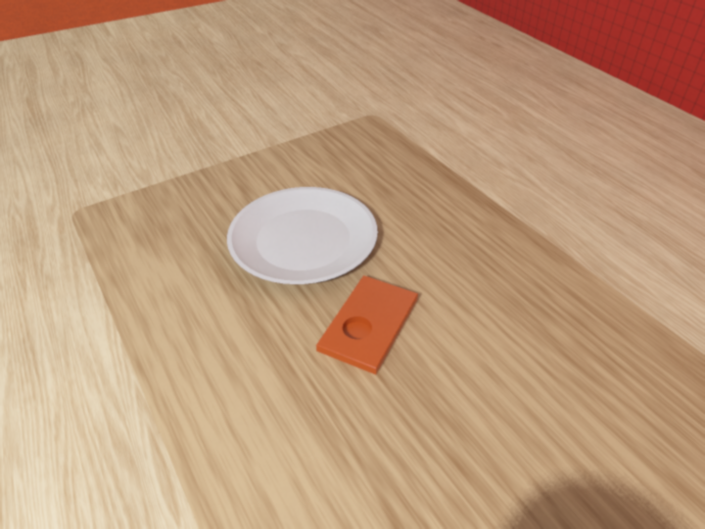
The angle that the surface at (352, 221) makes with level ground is 20°.
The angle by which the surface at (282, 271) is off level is 19°.
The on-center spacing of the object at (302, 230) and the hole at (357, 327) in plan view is 12.2 cm.
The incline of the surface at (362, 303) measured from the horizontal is 0°.
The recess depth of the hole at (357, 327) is 0.7 cm.
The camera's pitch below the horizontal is 43°.
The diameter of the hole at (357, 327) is 2.3 cm.
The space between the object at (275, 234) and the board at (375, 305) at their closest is 1.0 cm.
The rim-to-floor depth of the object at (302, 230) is 0.9 cm.
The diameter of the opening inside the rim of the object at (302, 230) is 12.8 cm.
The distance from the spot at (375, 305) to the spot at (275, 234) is 13.0 cm.
